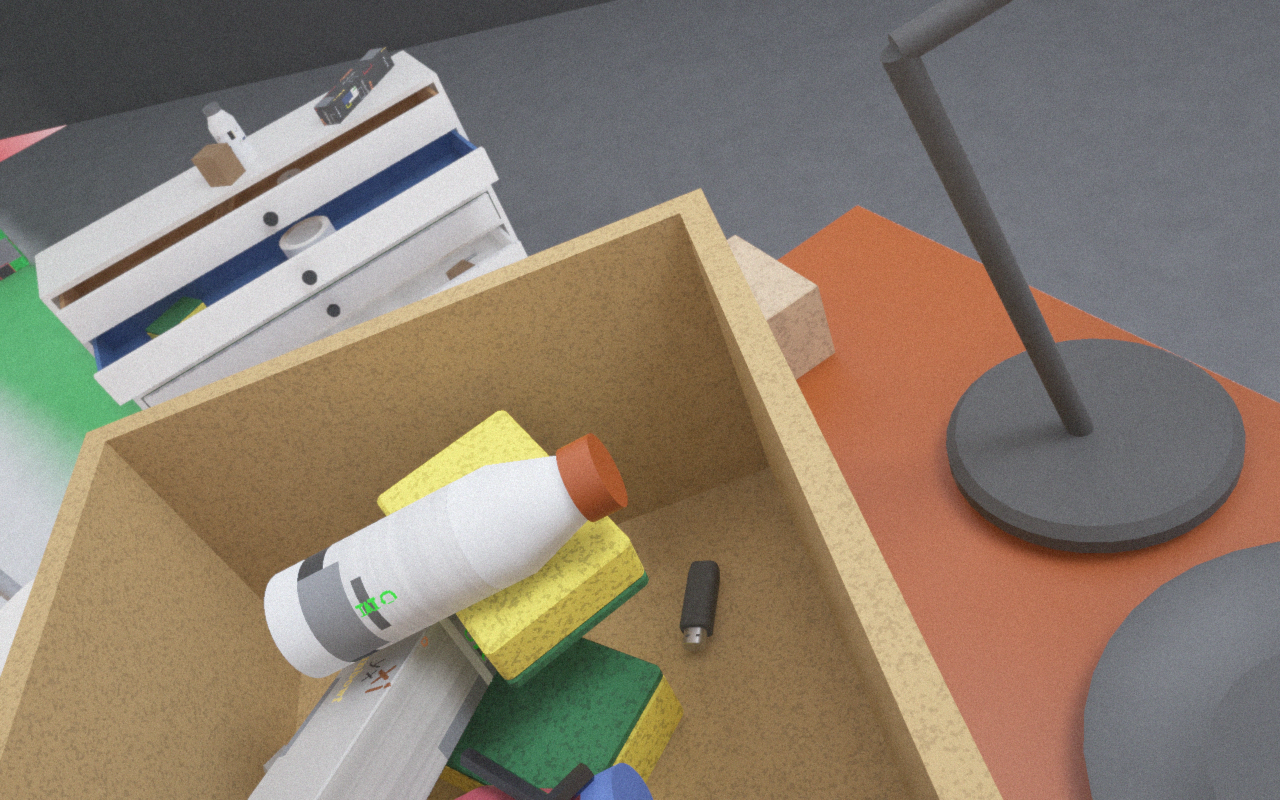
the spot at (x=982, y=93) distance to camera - 82 inches
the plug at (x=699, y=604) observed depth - 19 inches
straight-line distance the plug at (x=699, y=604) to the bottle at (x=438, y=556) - 6 inches
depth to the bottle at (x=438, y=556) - 14 inches
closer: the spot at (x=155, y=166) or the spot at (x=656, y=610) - the spot at (x=656, y=610)
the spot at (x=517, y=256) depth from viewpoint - 83 inches
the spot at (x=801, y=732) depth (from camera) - 17 inches
